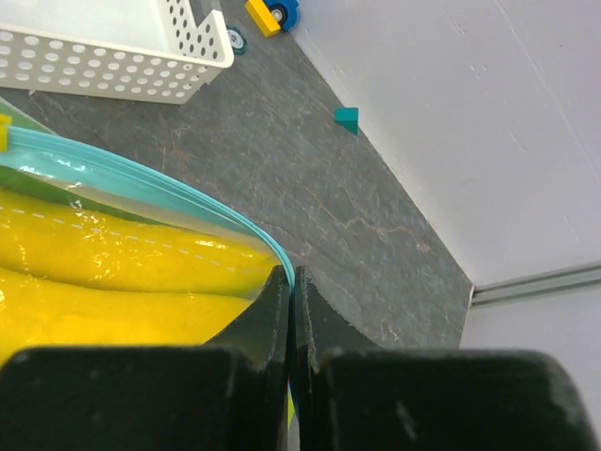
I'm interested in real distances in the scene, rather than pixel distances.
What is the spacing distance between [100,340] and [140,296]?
0.020 m

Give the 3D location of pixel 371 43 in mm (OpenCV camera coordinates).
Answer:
(101, -260, 579)

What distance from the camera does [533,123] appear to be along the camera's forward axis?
544 mm

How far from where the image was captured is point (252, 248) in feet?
0.508

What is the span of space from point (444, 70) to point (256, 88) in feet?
0.854

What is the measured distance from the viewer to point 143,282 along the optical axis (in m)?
0.153

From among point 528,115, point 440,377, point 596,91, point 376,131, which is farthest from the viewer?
point 376,131

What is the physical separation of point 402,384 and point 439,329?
24.41 inches

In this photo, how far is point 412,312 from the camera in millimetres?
574

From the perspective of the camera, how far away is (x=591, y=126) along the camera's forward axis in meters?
0.515

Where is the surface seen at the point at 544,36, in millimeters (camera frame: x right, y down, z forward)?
(291, -226, 484)

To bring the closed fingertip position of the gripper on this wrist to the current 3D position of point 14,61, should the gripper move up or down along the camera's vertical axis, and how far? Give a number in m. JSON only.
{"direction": "up", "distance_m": 0.135}

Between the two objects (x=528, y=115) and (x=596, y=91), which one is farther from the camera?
(x=528, y=115)

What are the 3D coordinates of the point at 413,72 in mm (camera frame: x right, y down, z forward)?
(160, -216, 576)

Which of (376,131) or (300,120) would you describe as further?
(376,131)

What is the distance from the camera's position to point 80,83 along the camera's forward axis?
337mm

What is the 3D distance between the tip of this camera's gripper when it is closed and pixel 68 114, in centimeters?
30.0

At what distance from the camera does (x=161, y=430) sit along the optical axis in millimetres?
30

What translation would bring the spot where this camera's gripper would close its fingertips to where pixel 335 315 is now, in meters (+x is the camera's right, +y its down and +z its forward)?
(0.011, 0.004, -0.053)

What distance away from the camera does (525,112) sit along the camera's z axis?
0.540 m

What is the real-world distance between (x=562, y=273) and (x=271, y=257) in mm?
651

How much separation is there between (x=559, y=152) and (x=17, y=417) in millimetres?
649

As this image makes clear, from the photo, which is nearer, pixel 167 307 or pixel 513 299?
pixel 167 307

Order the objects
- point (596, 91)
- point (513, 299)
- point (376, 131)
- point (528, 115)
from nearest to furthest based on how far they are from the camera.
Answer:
point (596, 91), point (528, 115), point (376, 131), point (513, 299)

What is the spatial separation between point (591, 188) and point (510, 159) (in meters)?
0.111

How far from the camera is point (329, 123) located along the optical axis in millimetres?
583

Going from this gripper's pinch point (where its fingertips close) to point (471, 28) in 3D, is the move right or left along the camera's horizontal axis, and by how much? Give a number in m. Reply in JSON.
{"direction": "right", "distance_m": 0.220}
